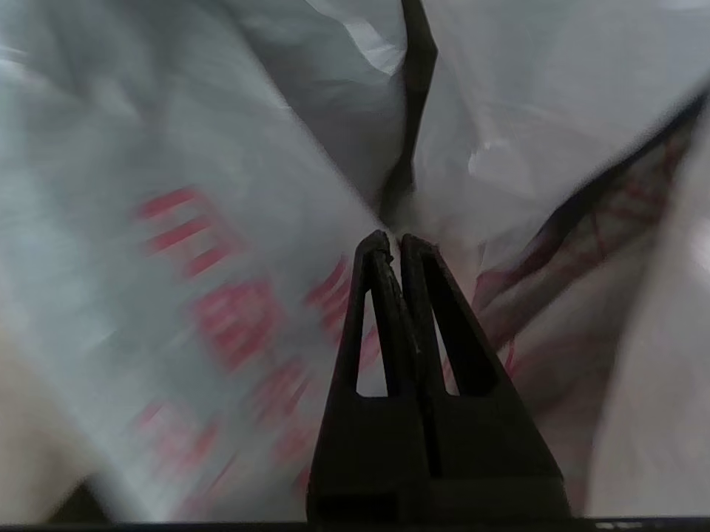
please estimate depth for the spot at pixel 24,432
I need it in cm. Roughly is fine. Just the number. 55
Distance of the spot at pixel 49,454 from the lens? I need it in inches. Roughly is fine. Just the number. 22
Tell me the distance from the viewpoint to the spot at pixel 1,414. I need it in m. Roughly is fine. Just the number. 0.54
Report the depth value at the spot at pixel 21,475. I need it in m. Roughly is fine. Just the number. 0.58
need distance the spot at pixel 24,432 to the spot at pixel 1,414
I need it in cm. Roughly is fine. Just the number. 3
